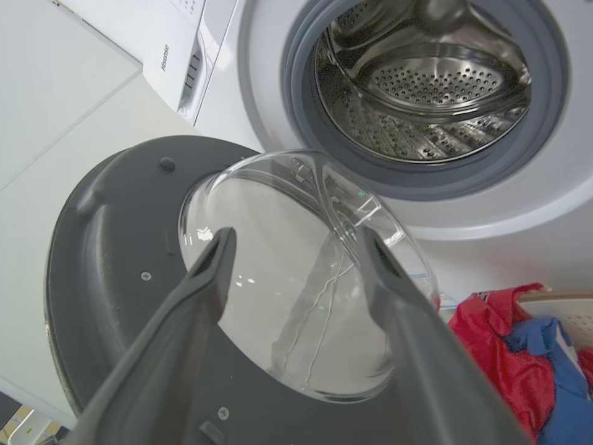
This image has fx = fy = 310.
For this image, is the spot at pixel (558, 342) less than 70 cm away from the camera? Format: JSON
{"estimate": true}
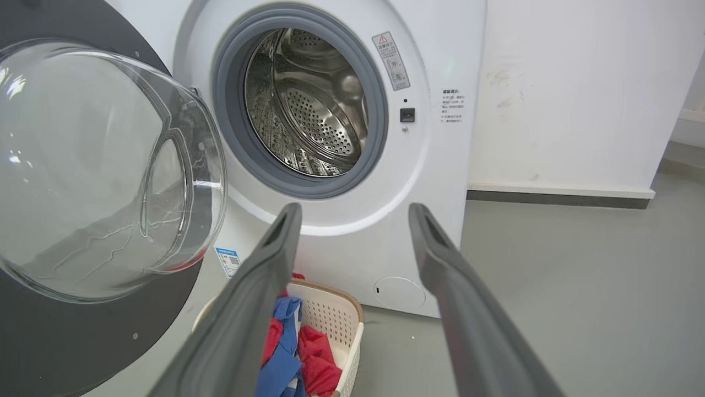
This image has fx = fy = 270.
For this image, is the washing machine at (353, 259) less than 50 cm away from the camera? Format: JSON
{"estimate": false}
